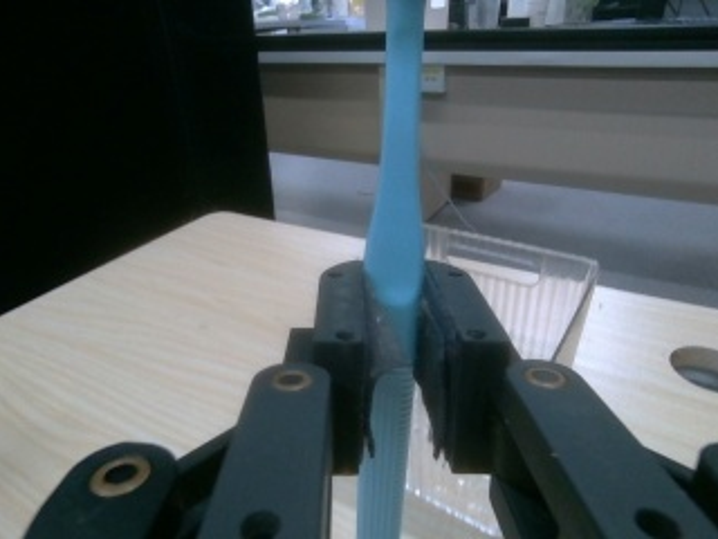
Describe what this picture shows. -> A dark robotic gripper holds a long light blue object upright above a pale wooden table, with a clear plastic container behind it and an office-like room in the background.
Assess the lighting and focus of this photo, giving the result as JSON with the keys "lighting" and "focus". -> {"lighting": "dim indoor light", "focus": "slightly soft"}
Could you check which is nearer to the camera, point (297, 176) or the spot near (396, 225)? -> The spot near (396, 225).
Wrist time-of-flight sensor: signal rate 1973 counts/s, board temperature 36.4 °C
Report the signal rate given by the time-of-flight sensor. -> The time-of-flight sensor's signal rate is 1973 counts/s.
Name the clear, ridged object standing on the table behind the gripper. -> A transparent plastic container
how far is it the spot near (396, 225) to point (212, 205)
Give it in cm. -> 146.9 cm.
Point (86, 394) and point (472, 369): which one is nearer to the camera? -> Point (472, 369).
